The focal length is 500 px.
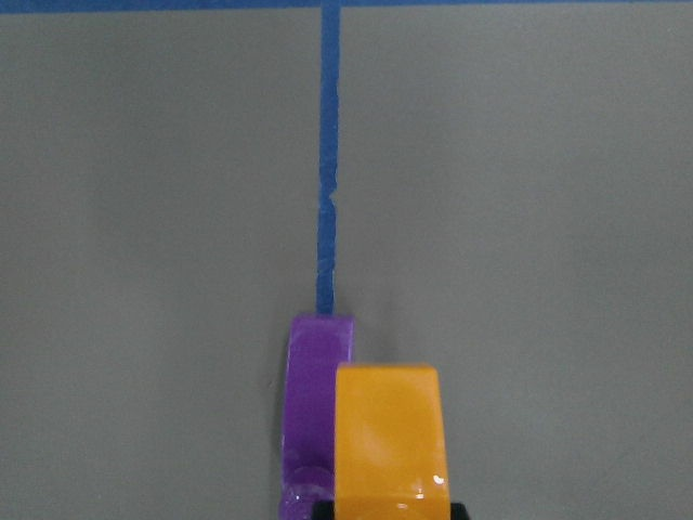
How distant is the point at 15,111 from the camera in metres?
0.275

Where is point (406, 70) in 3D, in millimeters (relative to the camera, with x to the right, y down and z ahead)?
(30, -97, 259)

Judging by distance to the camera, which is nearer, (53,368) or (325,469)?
(325,469)

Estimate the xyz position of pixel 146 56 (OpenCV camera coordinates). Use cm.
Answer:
(-10.8, -10.8, 26.8)

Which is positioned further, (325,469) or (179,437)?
(179,437)

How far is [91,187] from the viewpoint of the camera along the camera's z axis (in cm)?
27.3

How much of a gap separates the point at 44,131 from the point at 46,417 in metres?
0.159

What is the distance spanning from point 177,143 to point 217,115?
2.7 cm

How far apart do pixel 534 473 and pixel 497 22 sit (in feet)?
0.770

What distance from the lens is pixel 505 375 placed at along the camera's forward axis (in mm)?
262

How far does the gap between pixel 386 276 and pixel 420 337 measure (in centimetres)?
3.7

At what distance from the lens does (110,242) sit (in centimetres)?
27.4

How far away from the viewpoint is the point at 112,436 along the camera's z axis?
27.8 cm

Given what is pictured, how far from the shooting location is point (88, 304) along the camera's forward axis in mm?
276

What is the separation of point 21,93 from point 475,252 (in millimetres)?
262

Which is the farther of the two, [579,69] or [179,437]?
[179,437]

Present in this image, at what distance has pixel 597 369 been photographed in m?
0.259

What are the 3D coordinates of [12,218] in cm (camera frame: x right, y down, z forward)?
(-18.6, -2.2, 27.7)

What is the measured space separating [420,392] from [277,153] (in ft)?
0.518

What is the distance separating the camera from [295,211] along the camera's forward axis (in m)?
0.266

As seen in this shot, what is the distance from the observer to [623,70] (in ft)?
0.825
